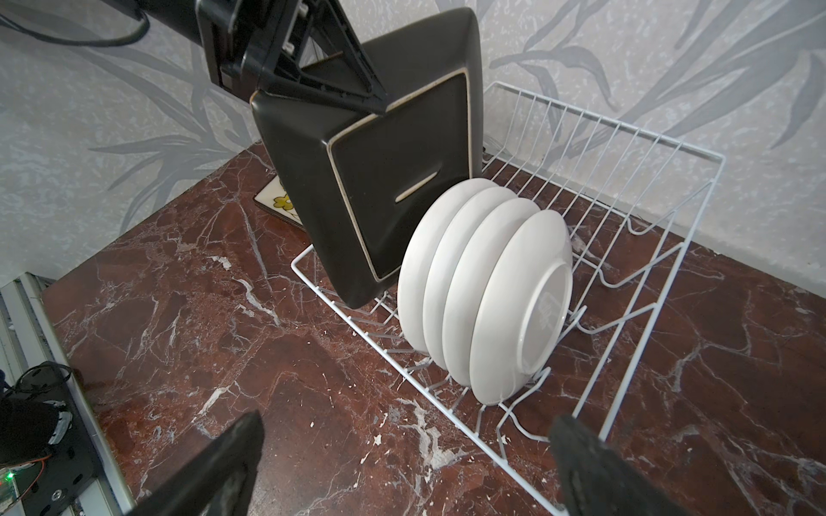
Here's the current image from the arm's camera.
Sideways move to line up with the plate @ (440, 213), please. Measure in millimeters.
right 38 mm
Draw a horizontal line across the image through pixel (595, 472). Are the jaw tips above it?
yes
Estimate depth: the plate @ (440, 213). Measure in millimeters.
268 mm
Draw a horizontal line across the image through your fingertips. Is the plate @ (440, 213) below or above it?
above
